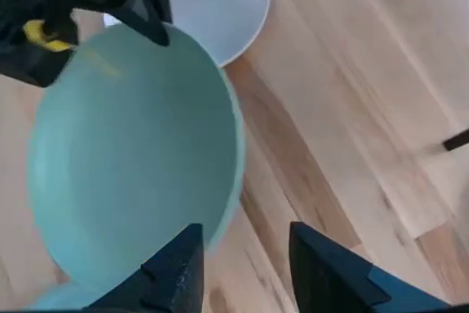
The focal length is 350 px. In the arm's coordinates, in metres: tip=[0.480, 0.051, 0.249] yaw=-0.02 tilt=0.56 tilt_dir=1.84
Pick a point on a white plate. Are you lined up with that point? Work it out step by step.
White plate: pixel (219, 8)
Going straight down, the gripper lands at: (270, 240)
Offset right in the image ~ -0.050 m
Offset up in the image ~ 0.255 m
Image right, in the arm's axes = (cos(yaw), sin(yaw)) = (cos(-0.02), sin(-0.02)) = (1.000, -0.020)
Image up, in the arm's axes = (-sin(yaw), cos(yaw)) = (0.020, 1.000)
Move = offset right * image right + offset up * image up = -0.050 * (1.000, -0.020) + 0.255 * (0.020, 1.000) = (-0.045, 0.256) m
New position = tip + move = (0.480, 0.051) + (-0.045, 0.256) = (0.435, 0.307) m
Distance to move = sqrt((-0.045)**2 + 0.256**2) = 0.260 m
Lined up (within 0.02 m)? 0.260 >= 0.02, so no
